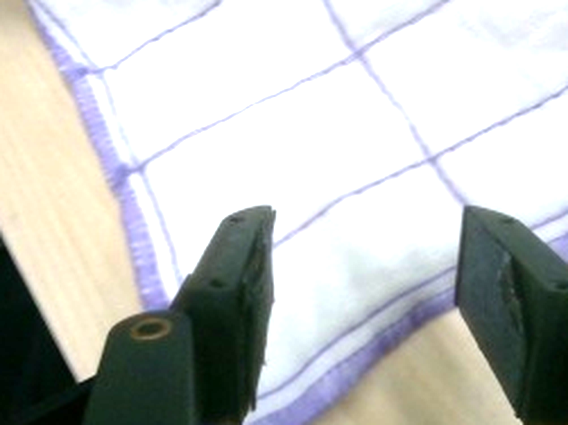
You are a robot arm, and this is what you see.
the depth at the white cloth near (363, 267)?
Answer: It's about 13.7 cm away.
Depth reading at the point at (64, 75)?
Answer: It's 17.8 cm away.
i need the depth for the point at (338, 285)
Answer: Somewhere near 13.6 cm.
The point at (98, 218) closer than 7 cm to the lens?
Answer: No.
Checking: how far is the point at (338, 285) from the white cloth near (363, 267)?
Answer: approx 0.9 cm
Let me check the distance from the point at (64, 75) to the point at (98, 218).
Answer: 5.9 cm or so.
